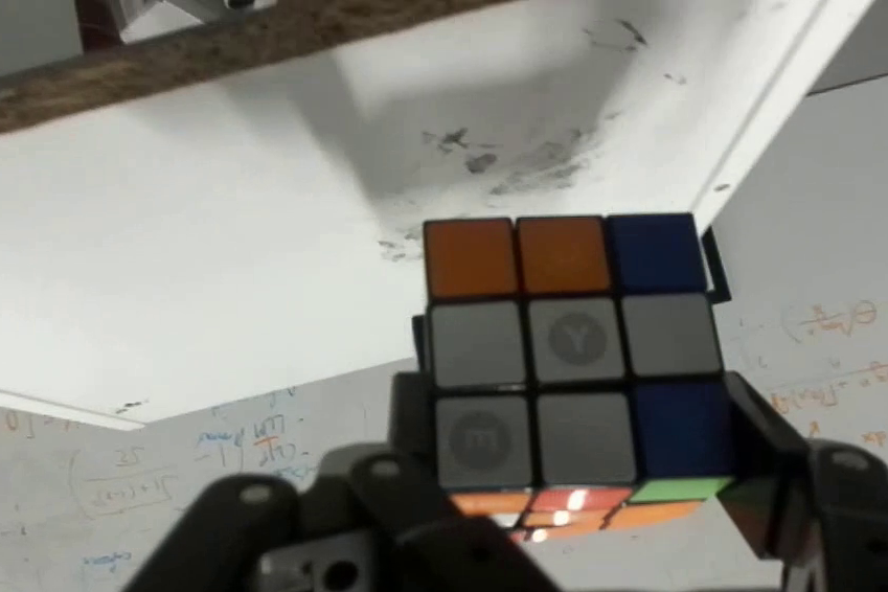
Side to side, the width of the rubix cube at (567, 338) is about 5.8 cm.
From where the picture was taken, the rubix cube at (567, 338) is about 15.3 cm away.
